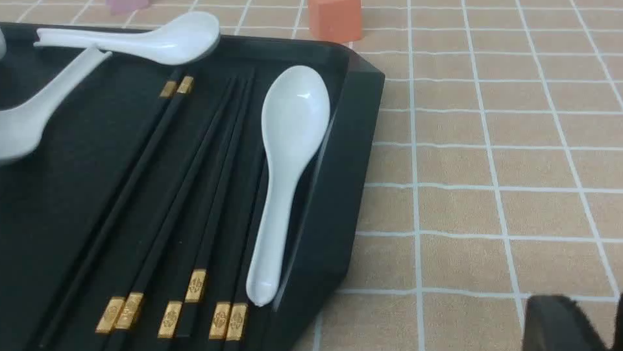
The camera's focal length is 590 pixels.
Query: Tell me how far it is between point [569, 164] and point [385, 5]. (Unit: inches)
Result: 9.0 in
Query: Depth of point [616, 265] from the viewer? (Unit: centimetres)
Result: 27.8 cm
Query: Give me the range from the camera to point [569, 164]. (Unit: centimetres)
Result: 33.5 cm
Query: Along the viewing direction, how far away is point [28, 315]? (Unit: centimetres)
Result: 27.1 cm
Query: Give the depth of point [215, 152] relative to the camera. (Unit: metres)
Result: 0.350 m
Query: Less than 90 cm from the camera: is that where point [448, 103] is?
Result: Yes
